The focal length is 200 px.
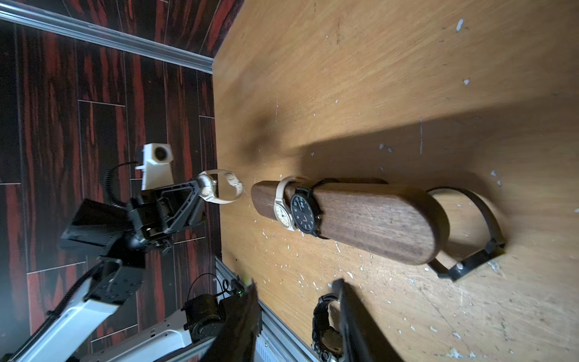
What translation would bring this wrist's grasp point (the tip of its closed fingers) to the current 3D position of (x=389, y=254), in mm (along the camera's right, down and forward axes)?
(68, 0, 50)

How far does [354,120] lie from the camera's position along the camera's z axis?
0.834 feet

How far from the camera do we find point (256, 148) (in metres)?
0.485

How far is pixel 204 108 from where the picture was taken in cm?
81.1

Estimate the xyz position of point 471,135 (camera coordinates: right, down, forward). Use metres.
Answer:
(0.144, -0.033, 0.163)

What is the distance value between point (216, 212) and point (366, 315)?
32.99 inches

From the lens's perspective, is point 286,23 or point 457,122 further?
point 286,23

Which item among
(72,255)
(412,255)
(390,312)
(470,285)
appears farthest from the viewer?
(72,255)

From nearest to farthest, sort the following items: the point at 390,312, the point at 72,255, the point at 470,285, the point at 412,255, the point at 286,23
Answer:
the point at 412,255 → the point at 470,285 → the point at 390,312 → the point at 286,23 → the point at 72,255

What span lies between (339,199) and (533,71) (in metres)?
0.152

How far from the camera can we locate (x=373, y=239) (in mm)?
153

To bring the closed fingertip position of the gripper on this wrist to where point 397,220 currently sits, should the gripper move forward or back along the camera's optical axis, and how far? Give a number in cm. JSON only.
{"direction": "forward", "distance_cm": 3.7}

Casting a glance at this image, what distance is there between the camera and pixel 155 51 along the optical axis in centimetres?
70.2

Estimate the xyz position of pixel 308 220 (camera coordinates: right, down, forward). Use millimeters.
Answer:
(15, 37, 199)

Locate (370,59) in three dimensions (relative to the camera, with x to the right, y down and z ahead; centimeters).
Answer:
(8.9, -12.8, 23.3)

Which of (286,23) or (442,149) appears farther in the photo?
(286,23)

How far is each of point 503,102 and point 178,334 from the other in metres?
0.625

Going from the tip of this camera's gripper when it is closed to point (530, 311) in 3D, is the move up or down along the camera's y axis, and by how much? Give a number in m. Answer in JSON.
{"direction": "down", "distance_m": 0.036}

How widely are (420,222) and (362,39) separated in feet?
0.710

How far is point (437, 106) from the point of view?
182mm

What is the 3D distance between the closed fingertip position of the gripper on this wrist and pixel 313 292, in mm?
274

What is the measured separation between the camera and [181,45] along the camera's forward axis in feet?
2.322

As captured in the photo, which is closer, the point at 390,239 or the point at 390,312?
the point at 390,239

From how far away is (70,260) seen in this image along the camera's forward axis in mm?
591

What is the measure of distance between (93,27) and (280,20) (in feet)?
2.098

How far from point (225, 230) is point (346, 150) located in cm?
58.0

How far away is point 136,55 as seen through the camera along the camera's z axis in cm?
68.9
